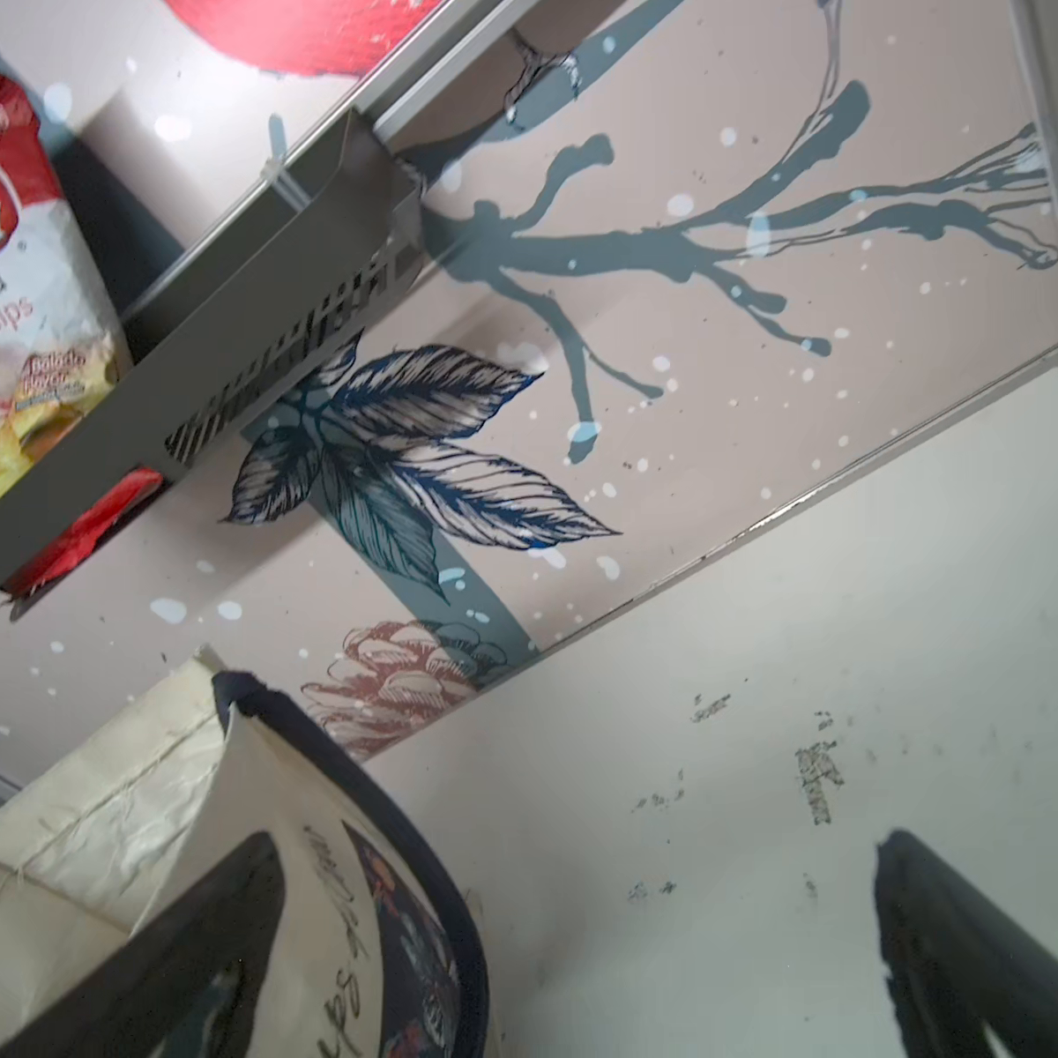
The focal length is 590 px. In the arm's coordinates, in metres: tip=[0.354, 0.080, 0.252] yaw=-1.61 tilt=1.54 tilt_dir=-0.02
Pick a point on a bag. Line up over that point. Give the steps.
Bag: pixel (122, 825)
Where the gripper would land: below the picture
Error right in the picture ≈ -0.317 m
Error up in the picture ≈ 0.148 m
Picture right, in the arm's axes = (cos(yaw), sin(yaw)) = (cos(-1.61), sin(-1.61)) = (-0.039, -0.999)
Picture up, in the arm's axes = (-sin(yaw), cos(yaw)) = (0.999, -0.039)
Move = error right · picture right + error up · picture up = -0.317 · (-0.039, -0.999) + 0.148 · (0.999, -0.039) = (0.160, 0.311) m
Goal = tip + move = (0.354, 0.080) + (0.160, 0.311) = (0.514, 0.391) m
Length of the move = √(0.160² + 0.311²) = 0.350 m
Already lined up (within 0.02 m)? 0.350 ≥ 0.02, so no
